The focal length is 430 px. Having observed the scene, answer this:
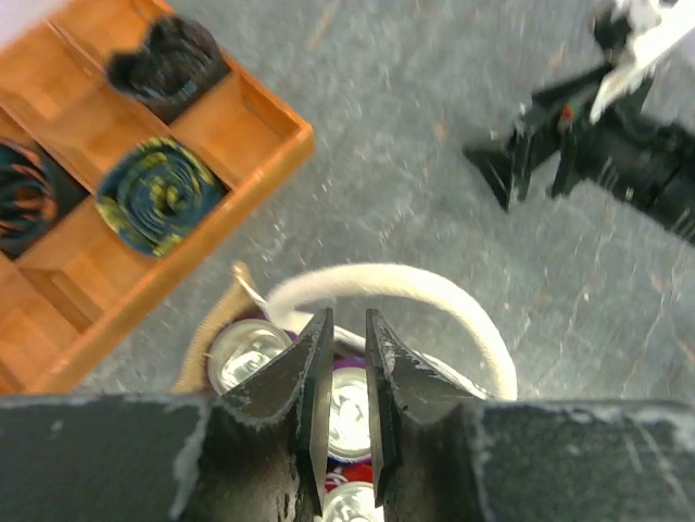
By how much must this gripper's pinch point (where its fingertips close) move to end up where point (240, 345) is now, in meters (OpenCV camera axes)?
(-0.069, 0.034, 0.117)

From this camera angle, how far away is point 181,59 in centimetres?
38.1

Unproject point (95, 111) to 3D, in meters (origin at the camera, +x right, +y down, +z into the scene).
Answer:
(-0.245, -0.140, 0.396)

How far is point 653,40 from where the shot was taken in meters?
0.230

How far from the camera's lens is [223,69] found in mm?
380

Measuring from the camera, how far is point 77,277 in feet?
1.242

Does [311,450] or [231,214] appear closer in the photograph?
[311,450]

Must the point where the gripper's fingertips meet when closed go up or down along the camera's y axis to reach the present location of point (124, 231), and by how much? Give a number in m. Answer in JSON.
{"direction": "up", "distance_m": 0.042}

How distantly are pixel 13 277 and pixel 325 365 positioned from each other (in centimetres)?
34.7

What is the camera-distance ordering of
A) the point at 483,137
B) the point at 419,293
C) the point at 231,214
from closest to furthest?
1. the point at 419,293
2. the point at 231,214
3. the point at 483,137

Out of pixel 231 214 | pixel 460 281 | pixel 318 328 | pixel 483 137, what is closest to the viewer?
pixel 318 328

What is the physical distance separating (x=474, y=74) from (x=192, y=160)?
0.306m

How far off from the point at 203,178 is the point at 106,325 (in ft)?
0.456

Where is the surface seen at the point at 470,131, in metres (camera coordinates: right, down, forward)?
(0.121, -0.134, 0.438)

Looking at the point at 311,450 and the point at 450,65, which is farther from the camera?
the point at 450,65

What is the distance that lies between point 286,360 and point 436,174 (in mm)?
359

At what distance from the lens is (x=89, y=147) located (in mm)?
407

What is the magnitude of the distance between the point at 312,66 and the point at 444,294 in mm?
378

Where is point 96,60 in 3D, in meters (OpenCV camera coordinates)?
(-0.257, -0.199, 0.417)

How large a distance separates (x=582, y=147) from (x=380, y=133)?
198mm

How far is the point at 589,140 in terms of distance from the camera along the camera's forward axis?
29.1cm

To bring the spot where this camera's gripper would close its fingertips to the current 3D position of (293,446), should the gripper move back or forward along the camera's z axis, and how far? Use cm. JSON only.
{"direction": "back", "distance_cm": 8.8}

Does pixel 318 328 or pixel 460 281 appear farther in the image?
pixel 460 281

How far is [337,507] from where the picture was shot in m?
0.244

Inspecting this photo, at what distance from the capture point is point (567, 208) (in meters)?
0.424

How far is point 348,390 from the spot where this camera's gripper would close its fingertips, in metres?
0.129

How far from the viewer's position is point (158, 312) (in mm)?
378
